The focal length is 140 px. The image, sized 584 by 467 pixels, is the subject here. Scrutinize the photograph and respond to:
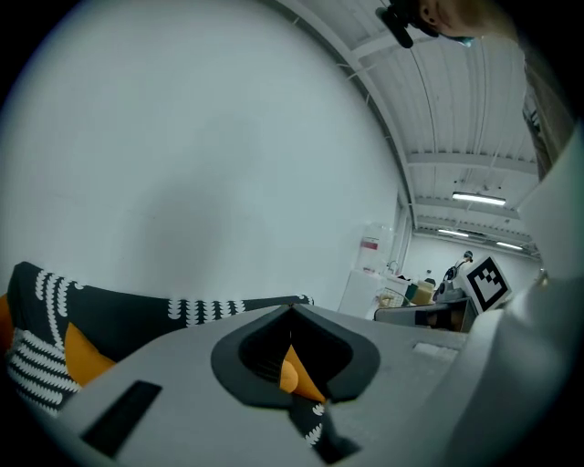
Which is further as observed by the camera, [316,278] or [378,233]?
[378,233]

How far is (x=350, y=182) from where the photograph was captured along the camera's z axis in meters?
1.046

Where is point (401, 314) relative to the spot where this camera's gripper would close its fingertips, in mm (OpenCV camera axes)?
(128, 41, 21)

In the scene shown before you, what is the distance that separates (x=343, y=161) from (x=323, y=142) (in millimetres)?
252

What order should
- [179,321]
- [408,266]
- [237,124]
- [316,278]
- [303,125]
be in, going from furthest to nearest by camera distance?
[408,266], [316,278], [303,125], [237,124], [179,321]

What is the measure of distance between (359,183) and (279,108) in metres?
0.910

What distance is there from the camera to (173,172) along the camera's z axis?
371mm

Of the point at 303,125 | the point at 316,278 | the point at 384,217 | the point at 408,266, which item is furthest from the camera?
the point at 408,266

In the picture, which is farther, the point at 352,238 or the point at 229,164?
the point at 352,238

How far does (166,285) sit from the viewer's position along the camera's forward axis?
399mm

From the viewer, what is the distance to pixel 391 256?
3.371 meters

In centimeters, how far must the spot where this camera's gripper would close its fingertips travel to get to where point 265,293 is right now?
64.2

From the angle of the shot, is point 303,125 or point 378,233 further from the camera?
point 378,233

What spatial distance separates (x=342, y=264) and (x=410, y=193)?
3289 mm

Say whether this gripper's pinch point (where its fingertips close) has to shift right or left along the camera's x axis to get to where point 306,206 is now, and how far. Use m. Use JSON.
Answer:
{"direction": "right", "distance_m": 0.082}

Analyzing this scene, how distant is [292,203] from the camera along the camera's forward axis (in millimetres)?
713

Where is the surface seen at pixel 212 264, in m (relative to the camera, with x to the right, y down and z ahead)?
(-0.313, 0.111, 0.508)

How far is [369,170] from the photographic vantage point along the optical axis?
4.135 feet

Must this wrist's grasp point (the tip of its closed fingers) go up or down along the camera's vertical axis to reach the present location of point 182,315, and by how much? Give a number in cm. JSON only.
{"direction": "down", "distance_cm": 23.6}

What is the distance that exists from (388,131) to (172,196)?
101.55 inches

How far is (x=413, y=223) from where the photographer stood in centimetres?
454.4

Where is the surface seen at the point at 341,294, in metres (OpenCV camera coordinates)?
(0.499, 0.553, 1.249)

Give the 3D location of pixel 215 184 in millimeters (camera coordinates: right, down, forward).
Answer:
(-283, -201, 473)

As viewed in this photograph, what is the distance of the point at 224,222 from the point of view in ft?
1.699

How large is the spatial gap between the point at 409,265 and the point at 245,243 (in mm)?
6911

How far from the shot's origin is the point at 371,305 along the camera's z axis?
1.071 m

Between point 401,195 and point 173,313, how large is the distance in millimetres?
4150
